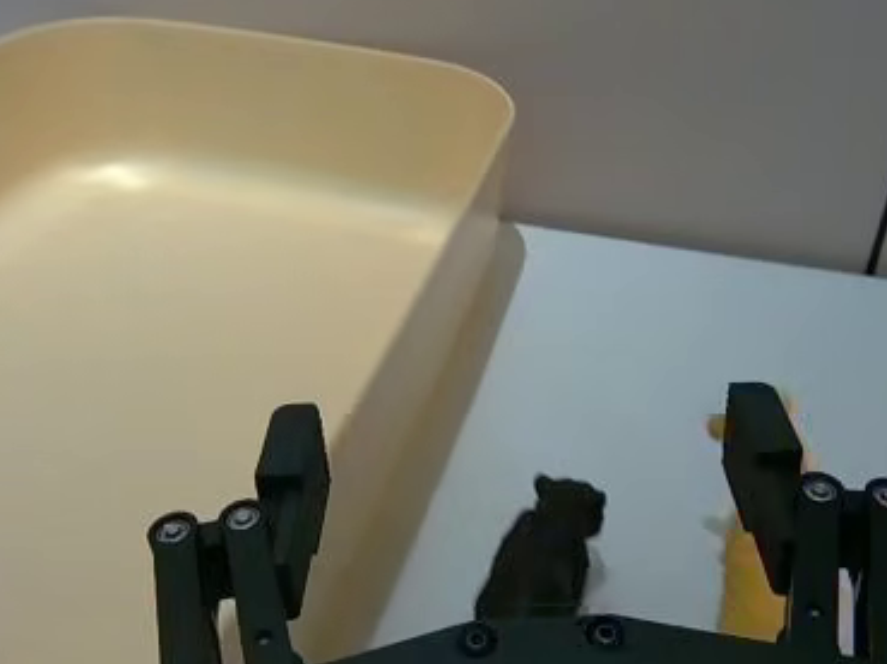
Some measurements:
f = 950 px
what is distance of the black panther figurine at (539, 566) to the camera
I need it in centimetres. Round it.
Close to 30 cm.

